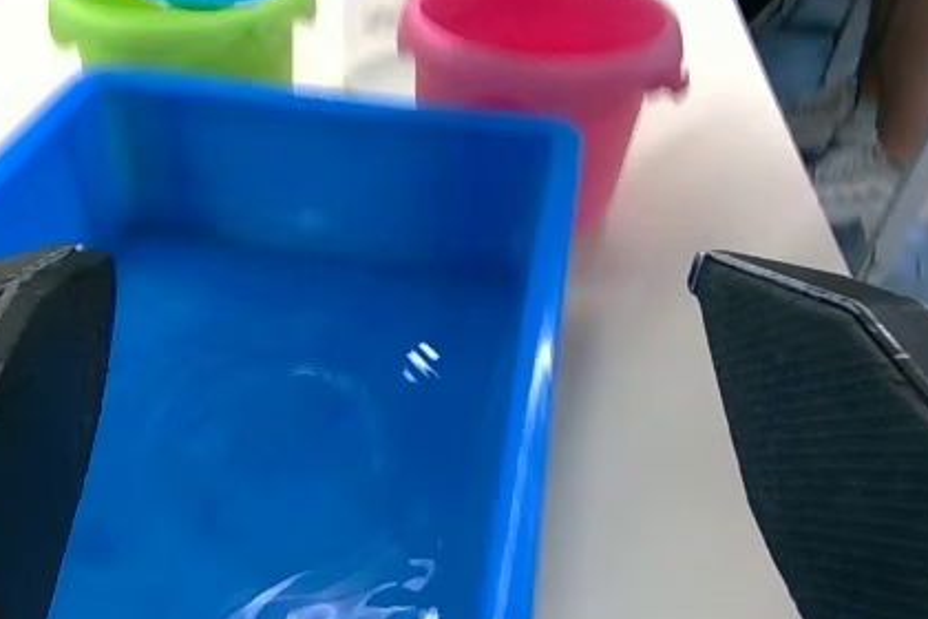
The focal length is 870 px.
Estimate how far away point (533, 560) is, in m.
0.18
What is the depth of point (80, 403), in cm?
8.2
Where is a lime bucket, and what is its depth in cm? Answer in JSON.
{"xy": [116, 25], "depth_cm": 36.7}
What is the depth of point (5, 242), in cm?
30.7
